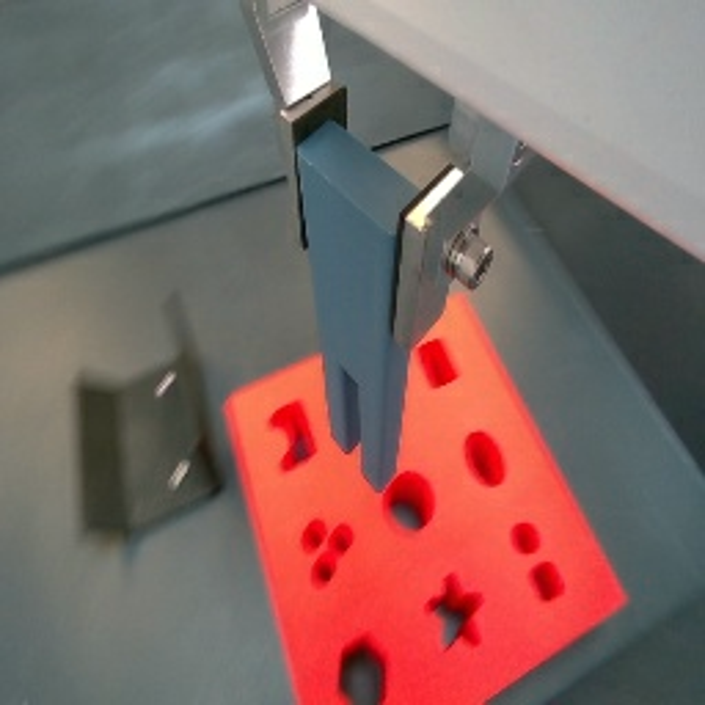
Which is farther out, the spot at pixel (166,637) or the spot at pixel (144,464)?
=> spot at pixel (144,464)
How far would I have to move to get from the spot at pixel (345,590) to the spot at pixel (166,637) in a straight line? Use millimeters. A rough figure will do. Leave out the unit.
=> 150
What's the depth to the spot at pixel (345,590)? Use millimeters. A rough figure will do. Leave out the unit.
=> 301
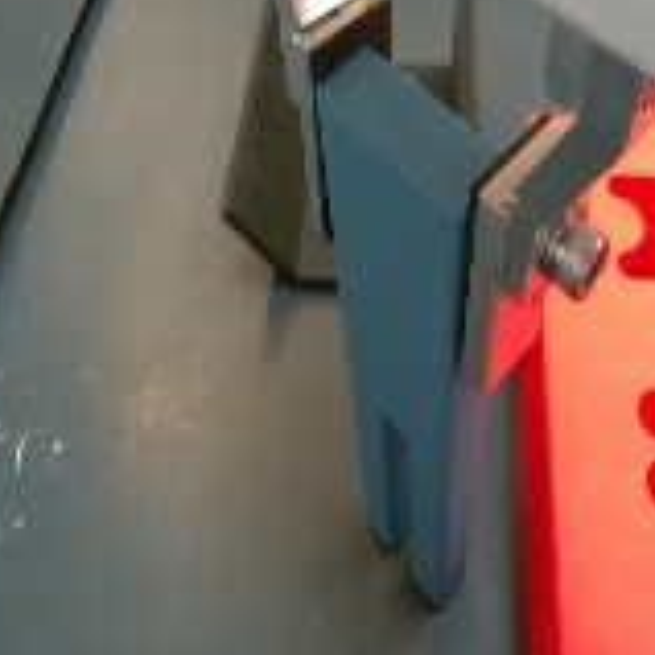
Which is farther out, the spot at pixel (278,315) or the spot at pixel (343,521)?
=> spot at pixel (278,315)
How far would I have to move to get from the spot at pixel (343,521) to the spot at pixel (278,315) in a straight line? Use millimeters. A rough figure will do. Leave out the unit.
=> 84
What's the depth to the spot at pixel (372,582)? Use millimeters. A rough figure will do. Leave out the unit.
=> 239
